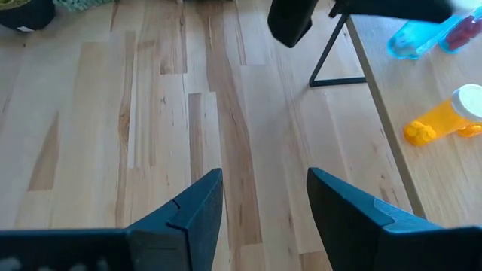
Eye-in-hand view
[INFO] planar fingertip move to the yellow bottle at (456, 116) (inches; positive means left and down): (-5.5, -0.3)
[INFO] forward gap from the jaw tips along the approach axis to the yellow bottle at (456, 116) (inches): 2.8
